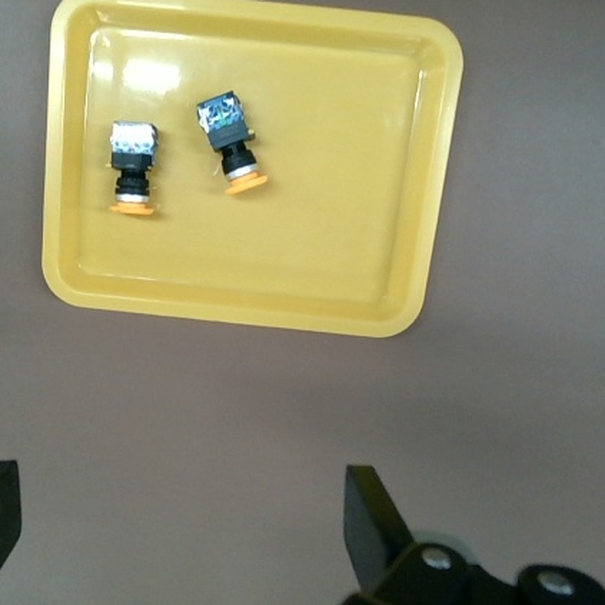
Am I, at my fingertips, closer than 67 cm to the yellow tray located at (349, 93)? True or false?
True
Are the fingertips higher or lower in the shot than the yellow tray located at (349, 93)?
Lower
